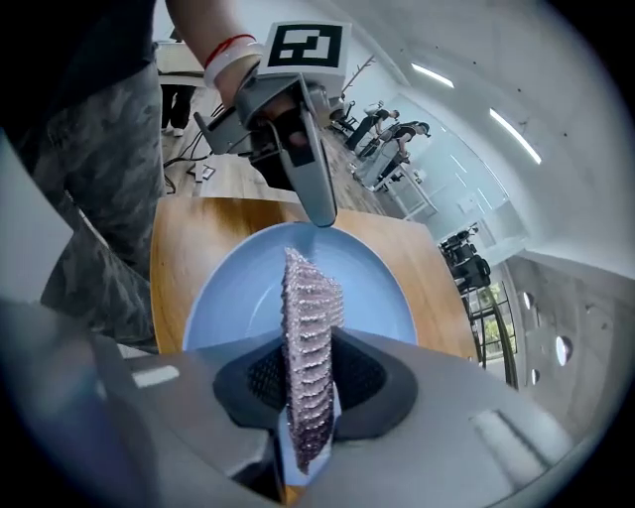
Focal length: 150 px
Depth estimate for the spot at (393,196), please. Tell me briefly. Estimated at 3.497 meters.
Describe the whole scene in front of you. Your gripper is holding a sparkly, pinkish-silver ridged item above a light blue dish on a wooden table. A person in camouflage-patterned trousers stands close by, and another gripper with a black-and-white square marker is near their hand. Behind them is a bright room with white walls, ceiling lights and some dark equipment.
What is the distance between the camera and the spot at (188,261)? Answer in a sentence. Its depth is about 0.106 meters.
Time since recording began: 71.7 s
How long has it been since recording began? 71.7 seconds
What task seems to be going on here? It looks like a glittery, ridged item is being moved to or from a blue dish with a gripper.
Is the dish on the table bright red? No, it's light blue.
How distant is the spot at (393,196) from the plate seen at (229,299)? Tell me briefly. Roughly 4.229 meters.
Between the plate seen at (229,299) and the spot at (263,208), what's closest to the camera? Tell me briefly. Going with the plate seen at (229,299).
